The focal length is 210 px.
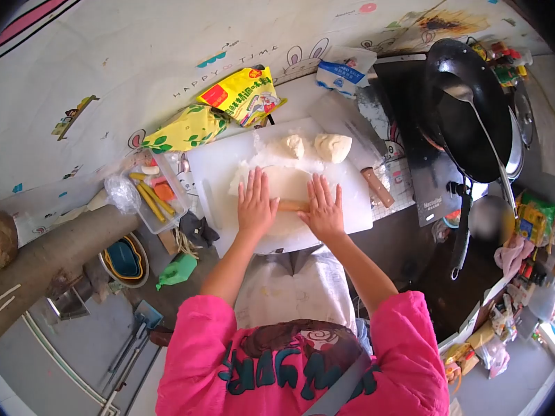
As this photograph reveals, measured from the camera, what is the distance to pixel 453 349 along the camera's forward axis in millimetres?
724

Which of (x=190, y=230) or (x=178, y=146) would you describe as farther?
(x=190, y=230)

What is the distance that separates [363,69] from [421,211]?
37.5 centimetres

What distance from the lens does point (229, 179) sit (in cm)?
52.9

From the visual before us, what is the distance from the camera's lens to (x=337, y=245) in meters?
0.444

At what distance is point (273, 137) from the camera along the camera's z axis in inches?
19.55

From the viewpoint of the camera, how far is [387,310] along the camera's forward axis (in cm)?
27.9

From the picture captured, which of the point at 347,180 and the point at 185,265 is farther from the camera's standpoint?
the point at 185,265

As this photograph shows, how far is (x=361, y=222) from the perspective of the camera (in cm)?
53.9

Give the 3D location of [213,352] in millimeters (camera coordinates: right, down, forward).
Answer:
(-83, 189, 224)

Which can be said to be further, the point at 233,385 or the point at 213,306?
the point at 213,306

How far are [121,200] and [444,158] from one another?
87.0 cm

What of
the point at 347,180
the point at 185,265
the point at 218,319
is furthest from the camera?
the point at 185,265

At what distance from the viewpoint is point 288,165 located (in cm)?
51.3

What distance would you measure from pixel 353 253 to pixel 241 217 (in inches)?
10.22

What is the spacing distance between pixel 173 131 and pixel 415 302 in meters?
0.518

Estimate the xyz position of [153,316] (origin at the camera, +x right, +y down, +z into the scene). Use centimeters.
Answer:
(-103.2, 89.1, 139.3)

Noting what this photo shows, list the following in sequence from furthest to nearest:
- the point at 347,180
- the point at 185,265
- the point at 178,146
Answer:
the point at 185,265, the point at 347,180, the point at 178,146

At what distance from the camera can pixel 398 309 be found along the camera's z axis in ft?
0.879

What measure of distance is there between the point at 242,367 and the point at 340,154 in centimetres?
45.9

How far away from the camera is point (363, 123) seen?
487 millimetres

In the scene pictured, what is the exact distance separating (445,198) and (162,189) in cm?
77.6

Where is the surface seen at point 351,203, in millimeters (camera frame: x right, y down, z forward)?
(190, -13, 530)
